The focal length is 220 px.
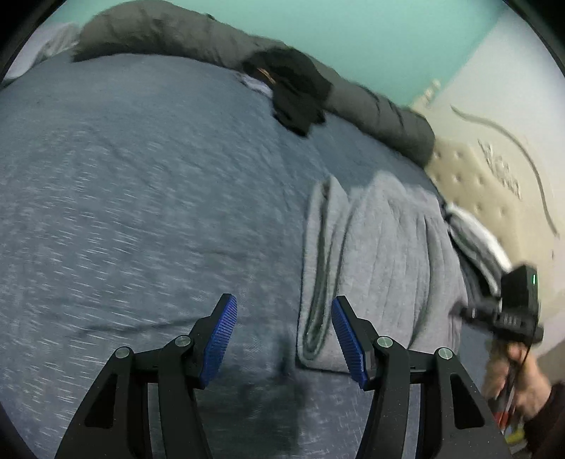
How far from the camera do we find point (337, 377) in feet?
0.64

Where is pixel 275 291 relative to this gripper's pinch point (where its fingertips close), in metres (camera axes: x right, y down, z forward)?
(-0.006, 0.022, 0.092)

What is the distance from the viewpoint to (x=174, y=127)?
28.4cm

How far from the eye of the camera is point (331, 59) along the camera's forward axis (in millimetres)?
819

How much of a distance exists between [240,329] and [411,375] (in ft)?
0.51

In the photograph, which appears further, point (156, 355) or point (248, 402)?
point (248, 402)

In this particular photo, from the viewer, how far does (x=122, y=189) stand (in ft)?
0.61

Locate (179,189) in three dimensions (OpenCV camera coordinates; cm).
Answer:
(-11.8, -5.6, 22.7)

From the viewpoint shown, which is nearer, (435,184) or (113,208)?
(113,208)

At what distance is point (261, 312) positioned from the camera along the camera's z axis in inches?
7.97

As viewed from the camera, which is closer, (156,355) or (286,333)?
(156,355)

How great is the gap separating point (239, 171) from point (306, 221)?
12.1cm

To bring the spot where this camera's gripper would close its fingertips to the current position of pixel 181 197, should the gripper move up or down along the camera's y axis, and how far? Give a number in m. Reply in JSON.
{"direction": "up", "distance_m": 0.080}

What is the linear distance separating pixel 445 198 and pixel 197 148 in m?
1.17

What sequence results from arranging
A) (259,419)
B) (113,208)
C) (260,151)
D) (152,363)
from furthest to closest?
(260,151) > (113,208) > (259,419) > (152,363)

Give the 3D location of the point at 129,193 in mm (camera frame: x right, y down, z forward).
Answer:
(-166, -48, 189)

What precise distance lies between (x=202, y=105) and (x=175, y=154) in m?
0.20

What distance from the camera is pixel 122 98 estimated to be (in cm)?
26.6

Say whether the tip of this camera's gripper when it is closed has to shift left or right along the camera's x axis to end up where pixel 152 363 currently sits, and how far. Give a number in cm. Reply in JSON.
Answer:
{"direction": "left", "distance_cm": 5.0}

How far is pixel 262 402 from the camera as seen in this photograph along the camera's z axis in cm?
14.7

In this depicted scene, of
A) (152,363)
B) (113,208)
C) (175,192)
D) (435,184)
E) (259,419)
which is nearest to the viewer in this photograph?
(152,363)

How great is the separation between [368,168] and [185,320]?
63.7cm

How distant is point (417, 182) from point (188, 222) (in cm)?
98.6

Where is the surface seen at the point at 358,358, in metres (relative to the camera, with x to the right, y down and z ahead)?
(0.030, 0.047, 0.071)

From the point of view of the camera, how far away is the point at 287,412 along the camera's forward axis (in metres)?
0.15

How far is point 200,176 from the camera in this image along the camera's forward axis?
0.834 ft

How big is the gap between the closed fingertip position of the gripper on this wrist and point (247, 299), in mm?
83
